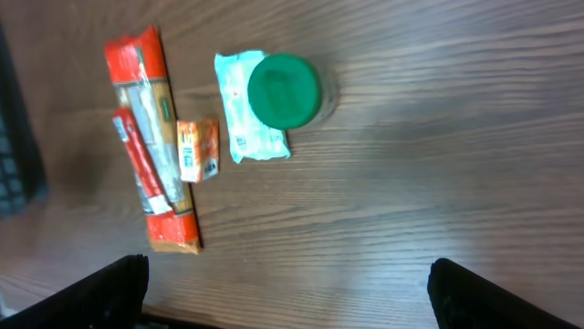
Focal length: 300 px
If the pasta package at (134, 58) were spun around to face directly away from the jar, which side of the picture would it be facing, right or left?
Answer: left
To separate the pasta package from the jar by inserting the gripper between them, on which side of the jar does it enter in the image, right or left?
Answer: left
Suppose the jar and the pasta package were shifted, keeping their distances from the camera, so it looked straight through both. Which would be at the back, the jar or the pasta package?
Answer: the pasta package
